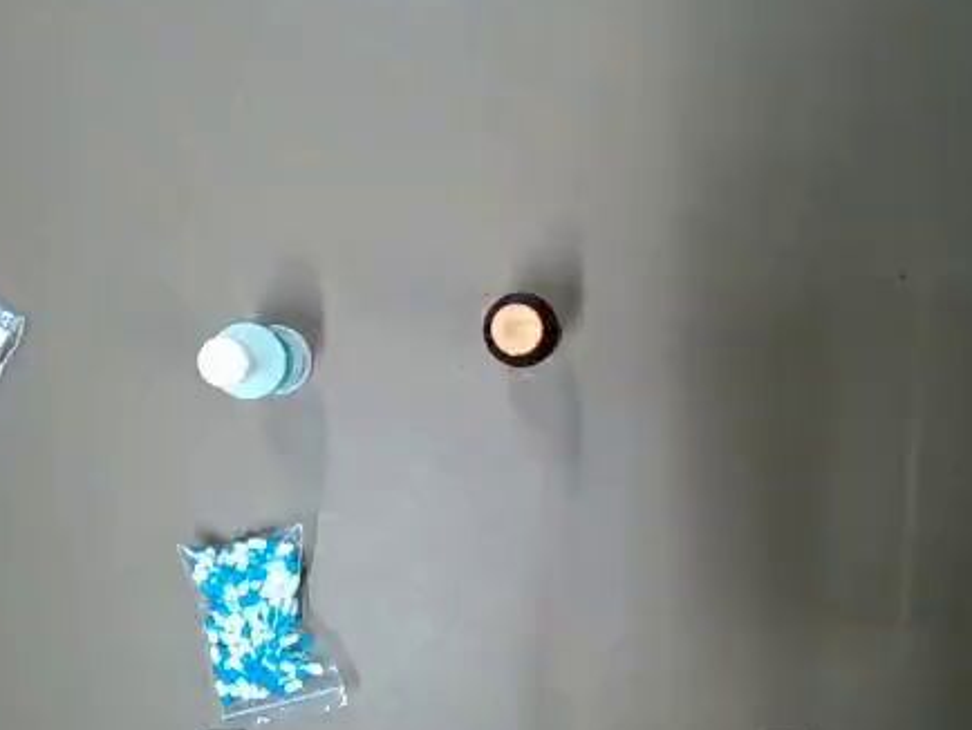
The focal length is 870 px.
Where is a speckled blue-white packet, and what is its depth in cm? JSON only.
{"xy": [272, 666], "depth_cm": 62.1}
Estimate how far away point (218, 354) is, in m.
0.499
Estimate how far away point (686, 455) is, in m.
0.597
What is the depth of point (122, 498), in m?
0.614
